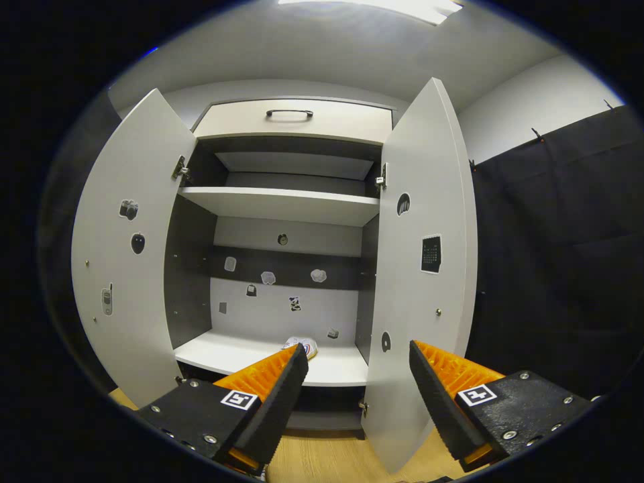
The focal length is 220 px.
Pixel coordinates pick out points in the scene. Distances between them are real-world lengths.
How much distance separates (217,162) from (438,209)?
63.1cm

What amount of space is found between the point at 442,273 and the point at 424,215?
82 millimetres

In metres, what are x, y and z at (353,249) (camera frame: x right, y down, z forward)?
(0.109, 0.030, 0.729)

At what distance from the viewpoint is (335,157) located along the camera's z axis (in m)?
0.530

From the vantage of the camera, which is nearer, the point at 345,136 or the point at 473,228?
the point at 473,228

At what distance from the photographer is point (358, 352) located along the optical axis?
1.941ft

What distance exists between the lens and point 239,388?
3.33 inches

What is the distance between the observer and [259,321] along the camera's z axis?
0.684 m

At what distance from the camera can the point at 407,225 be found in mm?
269

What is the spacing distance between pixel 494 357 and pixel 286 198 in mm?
1129

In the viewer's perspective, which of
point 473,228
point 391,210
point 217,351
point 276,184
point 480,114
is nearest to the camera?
point 473,228

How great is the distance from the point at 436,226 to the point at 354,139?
349mm

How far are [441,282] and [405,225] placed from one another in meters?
0.125

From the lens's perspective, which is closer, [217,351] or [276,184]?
[217,351]

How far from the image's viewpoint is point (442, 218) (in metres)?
0.179

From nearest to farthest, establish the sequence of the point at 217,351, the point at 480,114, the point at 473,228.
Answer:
the point at 473,228, the point at 217,351, the point at 480,114

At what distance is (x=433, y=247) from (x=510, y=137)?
1.943 metres

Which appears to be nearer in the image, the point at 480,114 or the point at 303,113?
the point at 303,113

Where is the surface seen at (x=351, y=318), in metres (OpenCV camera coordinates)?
(0.097, 0.308, 0.707)

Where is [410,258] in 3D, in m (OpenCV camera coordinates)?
(0.110, 0.024, 0.250)

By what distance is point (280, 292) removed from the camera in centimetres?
69.9

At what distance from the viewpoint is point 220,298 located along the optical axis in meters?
0.681

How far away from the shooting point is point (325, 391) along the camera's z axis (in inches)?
18.72
